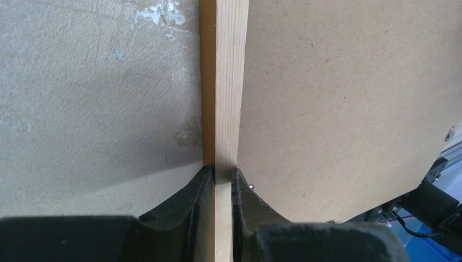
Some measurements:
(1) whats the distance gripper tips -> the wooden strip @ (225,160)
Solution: About 13mm from the wooden strip @ (225,160).
